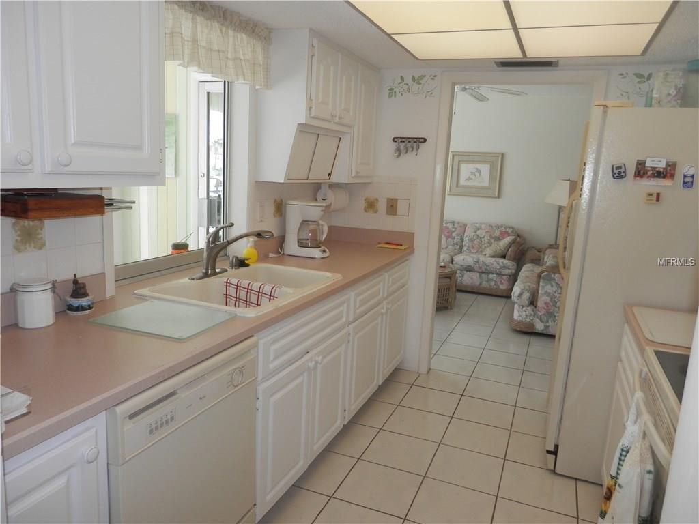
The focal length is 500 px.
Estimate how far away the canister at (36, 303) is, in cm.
156.8
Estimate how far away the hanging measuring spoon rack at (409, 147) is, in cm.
345.3
